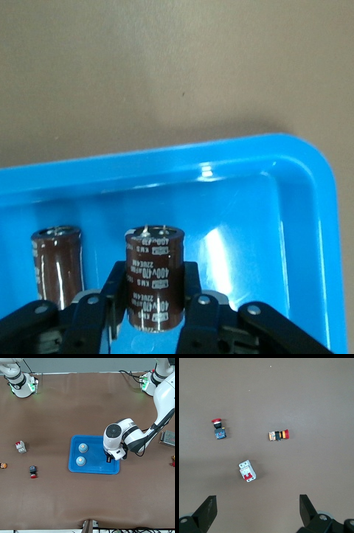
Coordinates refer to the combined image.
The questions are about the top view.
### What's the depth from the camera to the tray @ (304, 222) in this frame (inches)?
7.1 in

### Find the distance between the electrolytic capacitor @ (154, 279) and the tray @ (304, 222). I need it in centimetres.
10.6 cm

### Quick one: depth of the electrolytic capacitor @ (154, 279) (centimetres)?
13.1 cm

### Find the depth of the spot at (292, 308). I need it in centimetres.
20.4 cm

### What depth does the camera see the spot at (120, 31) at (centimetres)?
18.7 cm

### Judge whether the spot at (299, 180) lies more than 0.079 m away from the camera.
yes

